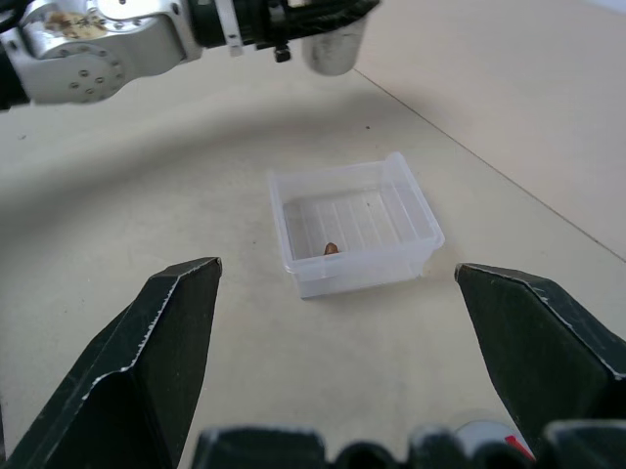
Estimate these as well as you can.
Query: Give the depth of the point at (379, 81) relative to the camera.
Result: 441mm.
Query: Measure the point at (521, 300) to the point at (202, 280), straight line.
Result: 69mm.
Query: Can you tell how far the point at (484, 291) is from the camera?
Result: 90mm.
Query: Find the depth of the point at (92, 296).
Result: 274mm.
Query: What's the z-distance of the point at (36, 315) from the camera?
Result: 261mm.
Query: what is distance of the point at (202, 280) to the camera
Result: 92mm.
Query: The point at (521, 300) closer than the point at (68, 213)?
Result: Yes.
